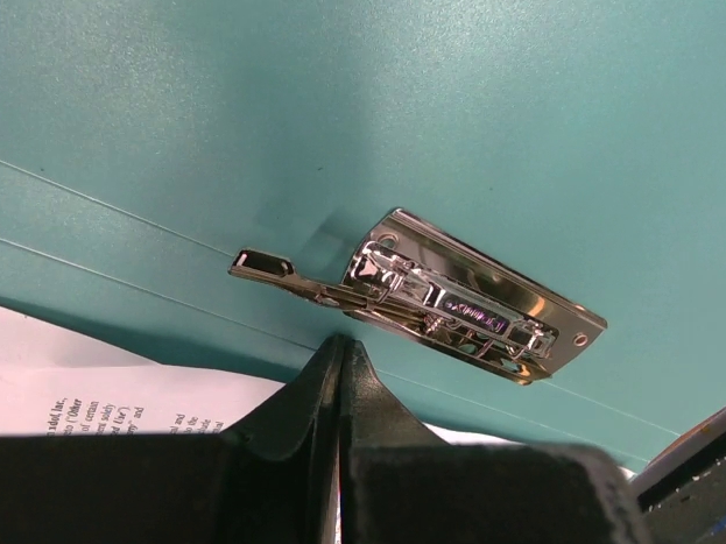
Input: which of the surface at x=600, y=23 and the surface at x=549, y=417 does the camera see from farther away
A. the surface at x=549, y=417
B. the surface at x=600, y=23
Output: A.
Input: Please compare the folder located at x=479, y=118 and the surface at x=234, y=310 and say which is nearer to the camera.
A. the surface at x=234, y=310
B. the folder located at x=479, y=118
Output: B.
Input: Next: the surface at x=293, y=351 or the surface at x=568, y=374, which is closer to the camera?
A. the surface at x=568, y=374
B. the surface at x=293, y=351
Output: B.
Input: Checking: how far is the surface at x=153, y=355 from my camera right now?
A. 6 in
B. 10 in
Output: A.
Input: distance the surface at x=234, y=310 and the folder located at x=479, y=118
A. 4 in
B. 2 in
C. 6 in
Output: A.
Input: Could you estimate how far the surface at x=408, y=393 is from the camera?
A. 7 in
B. 13 in
Output: A.
